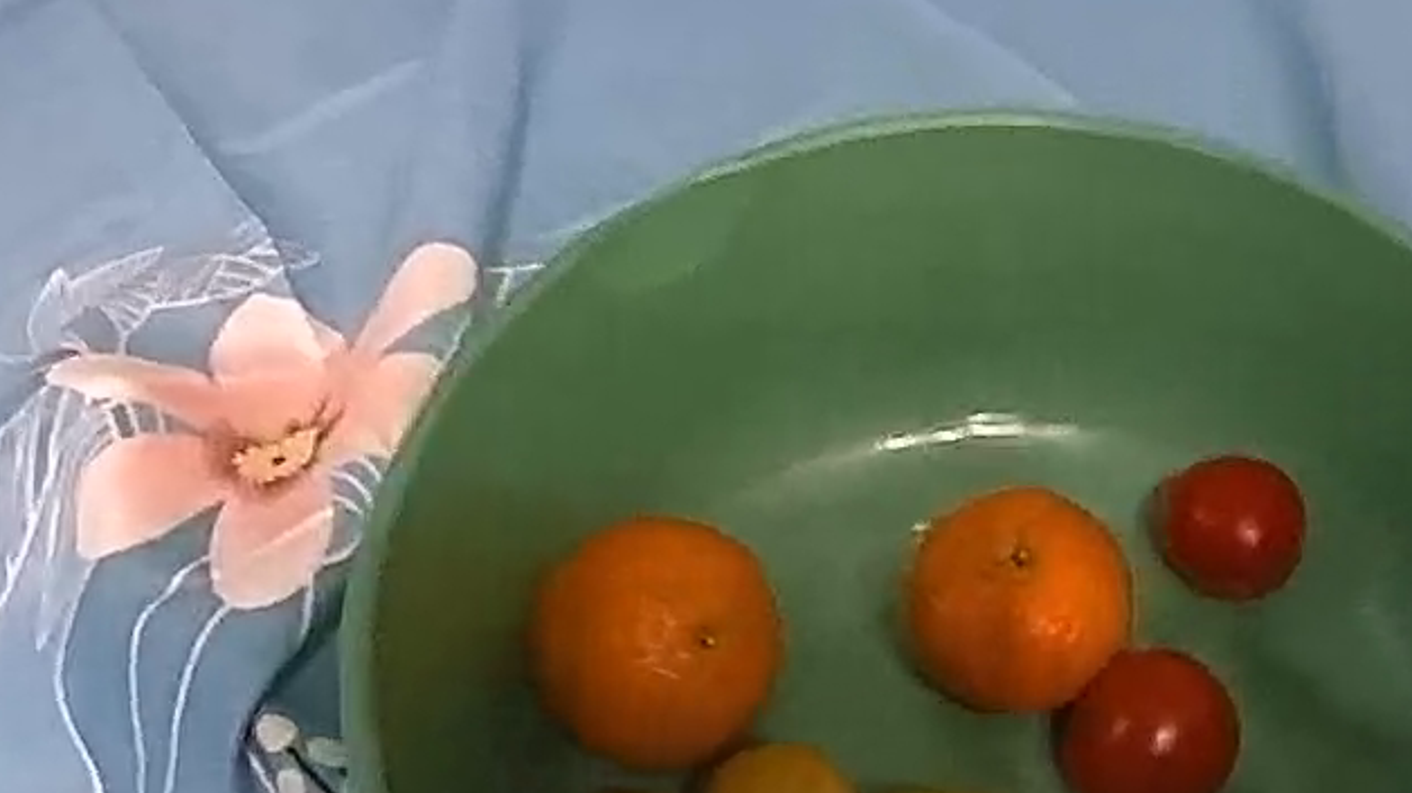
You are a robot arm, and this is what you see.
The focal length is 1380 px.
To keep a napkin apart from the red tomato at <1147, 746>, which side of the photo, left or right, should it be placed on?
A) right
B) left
B
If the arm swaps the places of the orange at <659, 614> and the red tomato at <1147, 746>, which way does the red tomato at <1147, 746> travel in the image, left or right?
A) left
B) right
A
